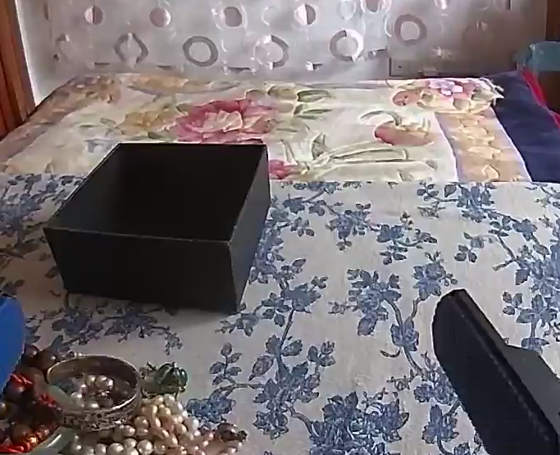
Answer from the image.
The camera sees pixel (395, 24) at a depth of 2025mm.
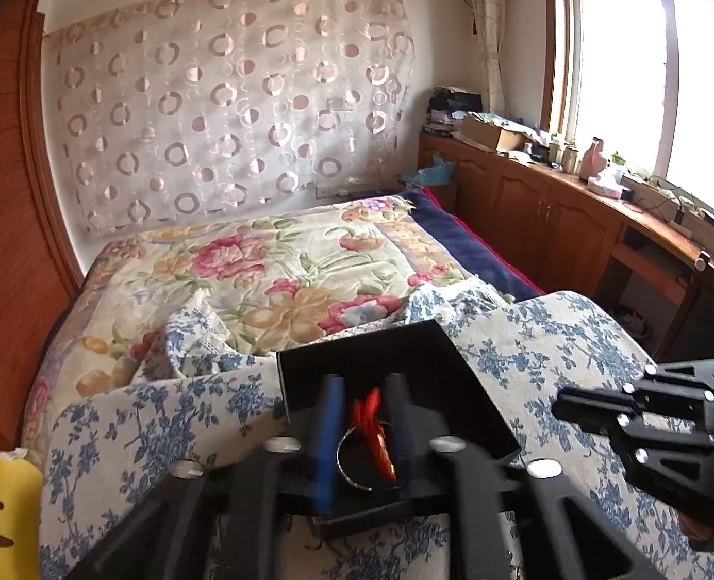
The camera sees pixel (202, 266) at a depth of 979mm.
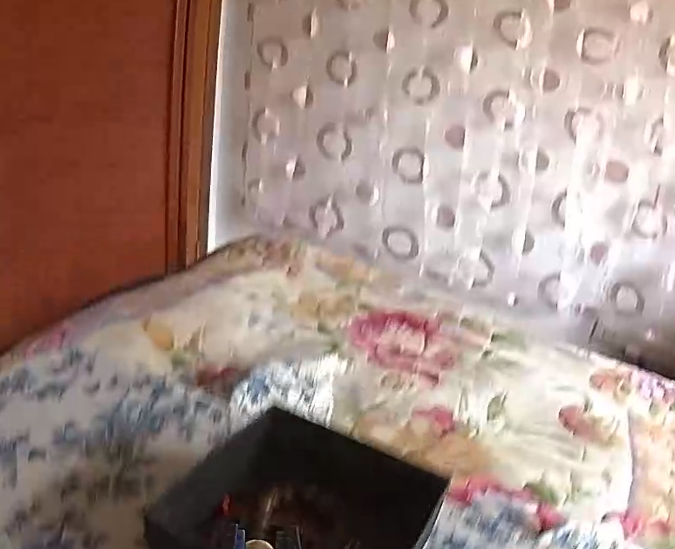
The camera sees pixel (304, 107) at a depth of 2201mm.
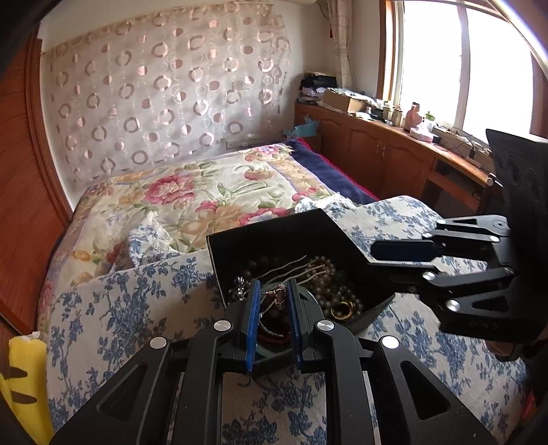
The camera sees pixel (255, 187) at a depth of 947mm.
